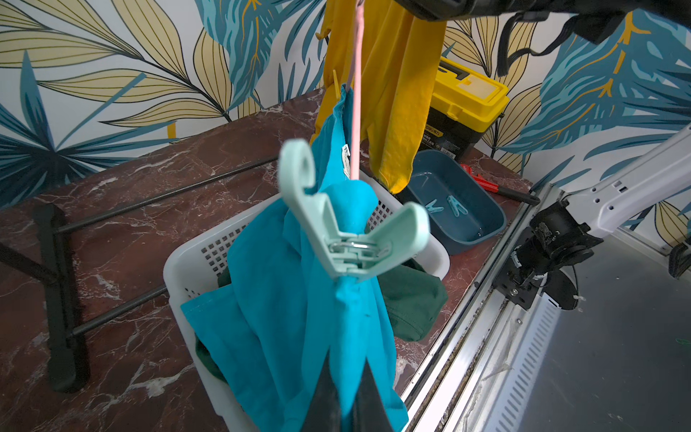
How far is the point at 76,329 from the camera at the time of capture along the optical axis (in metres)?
0.34

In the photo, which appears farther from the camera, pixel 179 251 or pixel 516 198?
pixel 516 198

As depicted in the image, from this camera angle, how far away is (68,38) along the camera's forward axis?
411 mm

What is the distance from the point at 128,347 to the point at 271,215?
0.27m

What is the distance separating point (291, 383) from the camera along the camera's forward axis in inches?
9.95

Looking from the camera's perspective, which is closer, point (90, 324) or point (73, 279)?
point (90, 324)

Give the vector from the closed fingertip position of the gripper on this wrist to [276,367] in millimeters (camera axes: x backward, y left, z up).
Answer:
(-164, 73, -102)

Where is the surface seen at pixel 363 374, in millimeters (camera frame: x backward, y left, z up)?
(-77, -6, -47)

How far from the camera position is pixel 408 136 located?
0.28m

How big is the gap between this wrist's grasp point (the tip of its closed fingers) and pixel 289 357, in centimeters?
21.4

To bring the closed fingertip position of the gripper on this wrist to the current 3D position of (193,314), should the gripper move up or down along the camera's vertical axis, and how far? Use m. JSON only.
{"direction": "down", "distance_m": 0.055}

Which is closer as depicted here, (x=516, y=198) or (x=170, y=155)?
(x=170, y=155)

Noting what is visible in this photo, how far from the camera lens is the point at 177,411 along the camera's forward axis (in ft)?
1.04

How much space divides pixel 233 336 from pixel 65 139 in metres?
0.55

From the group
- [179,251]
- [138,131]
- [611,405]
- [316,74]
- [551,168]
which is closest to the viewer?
[179,251]

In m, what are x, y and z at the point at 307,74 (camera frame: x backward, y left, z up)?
(-0.809, 0.125, 0.440)

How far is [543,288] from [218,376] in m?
0.58

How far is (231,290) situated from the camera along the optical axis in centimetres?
31.5

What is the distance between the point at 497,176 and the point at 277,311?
0.67 m

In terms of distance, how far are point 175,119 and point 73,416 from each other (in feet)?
1.81

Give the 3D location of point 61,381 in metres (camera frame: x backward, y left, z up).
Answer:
(-0.301, 0.355, -0.195)

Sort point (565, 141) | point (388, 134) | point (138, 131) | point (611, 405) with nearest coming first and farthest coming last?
point (388, 134), point (611, 405), point (138, 131), point (565, 141)

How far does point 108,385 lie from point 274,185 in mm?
397

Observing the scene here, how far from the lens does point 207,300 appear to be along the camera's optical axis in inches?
11.47

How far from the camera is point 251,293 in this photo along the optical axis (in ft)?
1.04

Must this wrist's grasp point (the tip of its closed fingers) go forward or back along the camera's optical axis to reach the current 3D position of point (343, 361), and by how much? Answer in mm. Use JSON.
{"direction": "back", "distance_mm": 26}

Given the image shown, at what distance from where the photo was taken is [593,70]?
1.713ft
